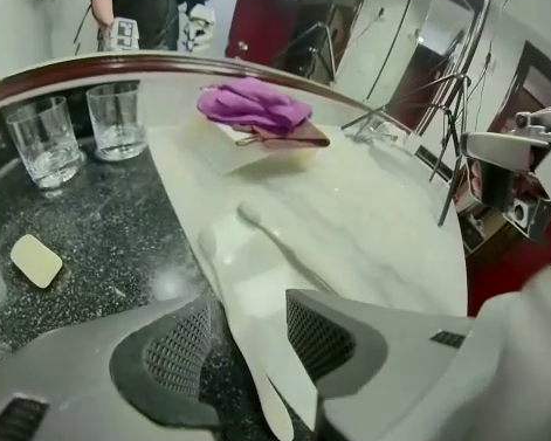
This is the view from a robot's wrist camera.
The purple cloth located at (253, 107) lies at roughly 0.221m from the camera.
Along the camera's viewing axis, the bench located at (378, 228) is 0.279m out.
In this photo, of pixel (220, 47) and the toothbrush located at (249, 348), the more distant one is pixel (220, 47).
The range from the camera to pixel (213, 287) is 0.135m.
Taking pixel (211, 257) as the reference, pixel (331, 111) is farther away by 0.409m.
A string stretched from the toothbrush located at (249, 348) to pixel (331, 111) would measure 0.690m.
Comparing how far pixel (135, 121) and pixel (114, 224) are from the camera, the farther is pixel (135, 121).
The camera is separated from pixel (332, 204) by 0.276m.
